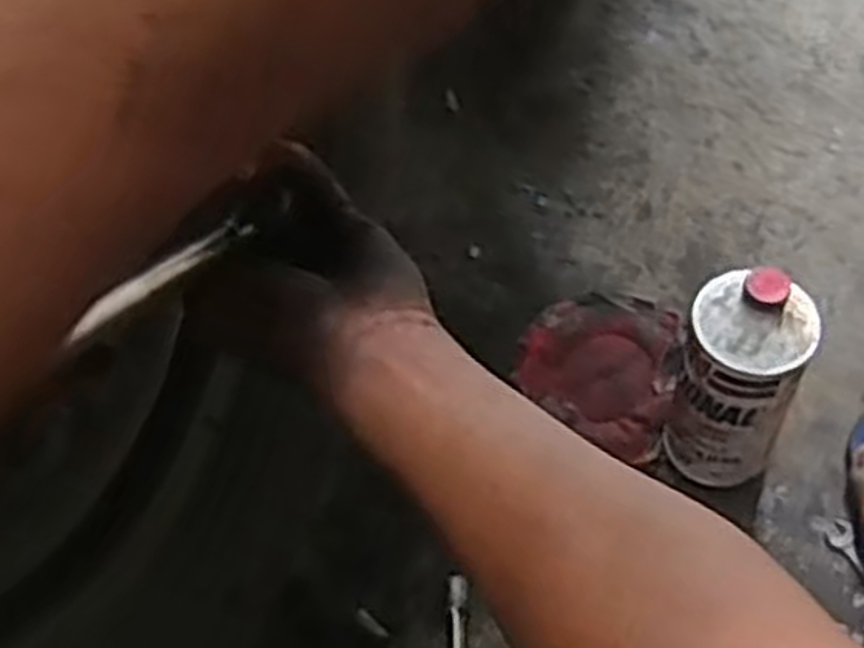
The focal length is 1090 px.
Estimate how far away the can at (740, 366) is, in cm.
80.1
